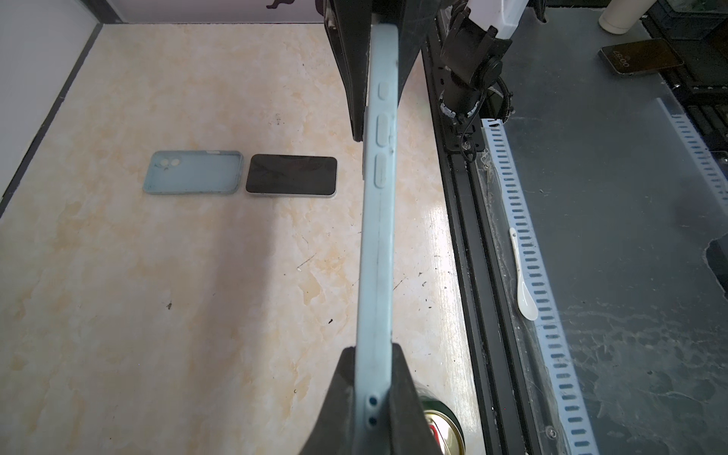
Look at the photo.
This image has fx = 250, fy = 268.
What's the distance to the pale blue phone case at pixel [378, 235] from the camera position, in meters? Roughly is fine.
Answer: 0.08
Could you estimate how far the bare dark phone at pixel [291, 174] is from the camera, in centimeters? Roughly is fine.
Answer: 43
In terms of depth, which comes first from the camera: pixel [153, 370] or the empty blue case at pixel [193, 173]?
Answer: pixel [153, 370]
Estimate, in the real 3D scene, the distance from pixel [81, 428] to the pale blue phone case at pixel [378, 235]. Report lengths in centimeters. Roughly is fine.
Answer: 47
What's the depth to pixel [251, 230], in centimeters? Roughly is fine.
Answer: 40
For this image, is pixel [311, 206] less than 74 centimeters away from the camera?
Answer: yes
